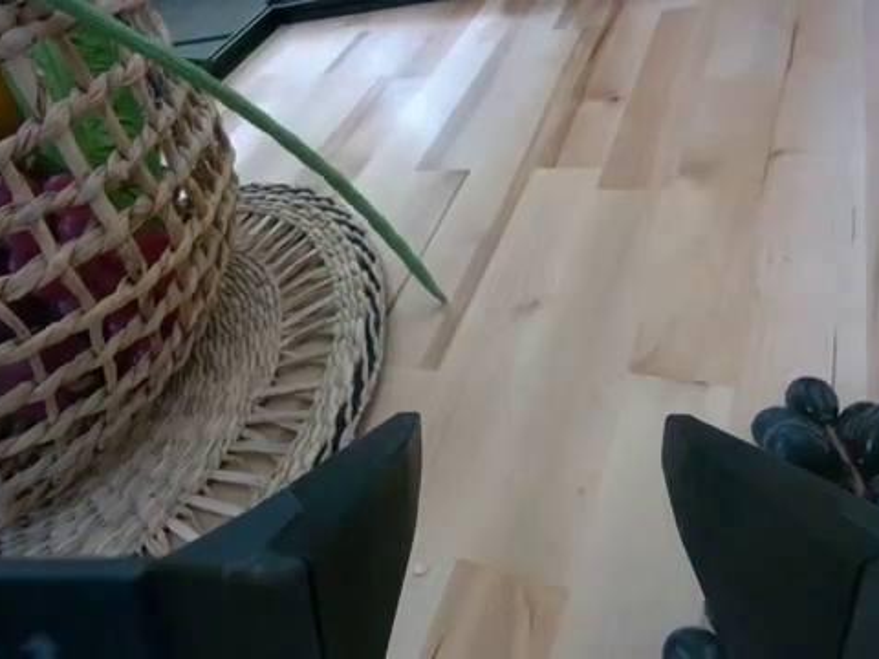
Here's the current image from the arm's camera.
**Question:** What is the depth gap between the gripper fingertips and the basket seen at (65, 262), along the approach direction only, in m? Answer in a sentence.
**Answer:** The gripper's remaining advance to be level with the basket seen at (65, 262) is 0.121 meters.

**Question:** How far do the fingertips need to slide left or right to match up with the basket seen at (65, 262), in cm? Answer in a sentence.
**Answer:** Laterally, the basket seen at (65, 262) lies away from the gripper tips by 17.1 centimeters to the left.

